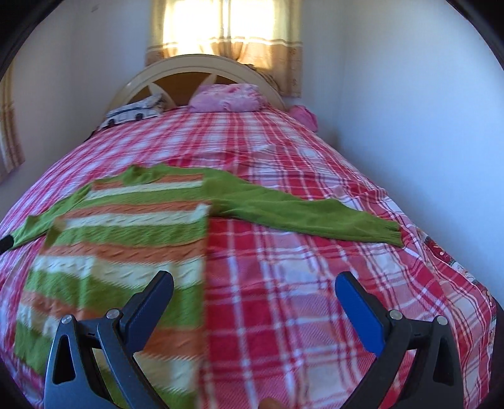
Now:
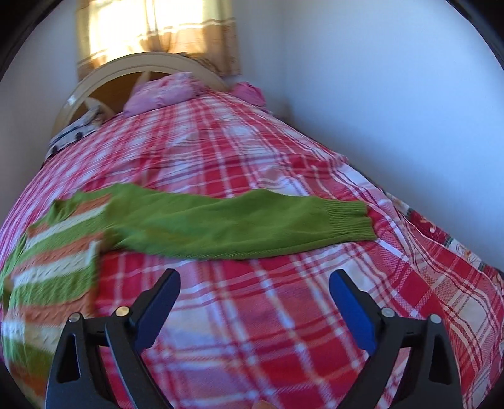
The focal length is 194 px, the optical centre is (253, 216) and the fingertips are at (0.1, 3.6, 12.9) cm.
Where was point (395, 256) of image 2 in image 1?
[414, 257]
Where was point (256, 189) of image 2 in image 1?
[330, 198]
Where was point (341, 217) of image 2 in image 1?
[383, 228]
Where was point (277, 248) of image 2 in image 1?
[347, 235]
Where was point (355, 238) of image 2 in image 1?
[390, 242]
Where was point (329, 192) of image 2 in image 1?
[374, 212]
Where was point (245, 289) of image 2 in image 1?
[330, 253]
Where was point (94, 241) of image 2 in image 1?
[204, 204]
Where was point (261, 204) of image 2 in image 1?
[335, 208]
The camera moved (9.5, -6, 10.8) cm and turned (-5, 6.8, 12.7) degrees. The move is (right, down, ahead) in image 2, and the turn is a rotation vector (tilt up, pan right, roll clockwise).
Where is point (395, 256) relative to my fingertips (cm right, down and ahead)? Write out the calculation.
Same point in image 1: (414, 257)
Lens distortion: too large to triangulate
Estimated depth ≈ 18.1 cm
Right of the camera ≈ 16.7 cm
Down from the camera ≈ 4.7 cm
From the fingertips = (right, down, depth) − fingertips = (16.7, 4.7, 18.1) − (0.1, 3.6, 12.9) = (16.6, 1.1, 5.2) cm
Between the fingers? no
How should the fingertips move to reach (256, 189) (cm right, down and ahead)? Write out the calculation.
Same point in image 1: (330, 198)
Lens distortion: too large to triangulate
Estimated depth ≈ 27.8 cm
Right of the camera = (x − centre x) × depth / focal length = (256 − 253) × 27.8 / 194 = 0.4 cm
Down from the camera = (y − centre y) × depth / focal length = (189 − 216) × 27.8 / 194 = -3.9 cm
From the fingertips = (right, down, depth) − fingertips = (0.4, -3.9, 27.8) − (0.1, 3.6, 12.9) = (0.3, -7.5, 14.9) cm
Between the fingers? no
